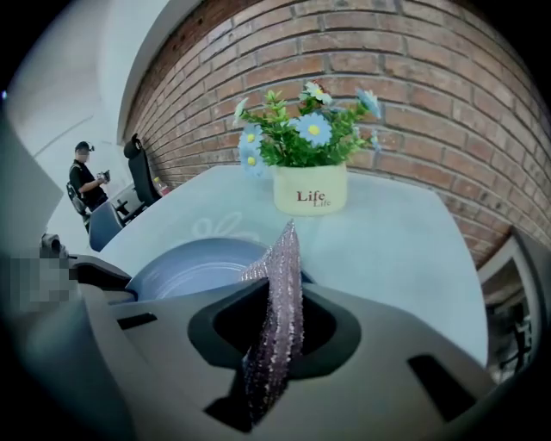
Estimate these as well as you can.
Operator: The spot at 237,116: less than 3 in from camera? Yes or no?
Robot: No.
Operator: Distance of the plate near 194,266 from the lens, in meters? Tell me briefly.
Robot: Relative to the camera, the plate near 194,266 sits at a depth of 0.14 m.
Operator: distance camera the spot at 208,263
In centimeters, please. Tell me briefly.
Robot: The spot at 208,263 sits 14 cm from the camera.
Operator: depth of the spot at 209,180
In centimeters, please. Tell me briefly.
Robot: The distance between the lens and the spot at 209,180 is 40 cm.
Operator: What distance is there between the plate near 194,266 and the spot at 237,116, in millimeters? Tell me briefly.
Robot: Straight-line distance, the plate near 194,266 to the spot at 237,116: 186 mm.
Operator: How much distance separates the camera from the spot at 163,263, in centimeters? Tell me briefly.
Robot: The spot at 163,263 appears at a camera distance of 13 cm.
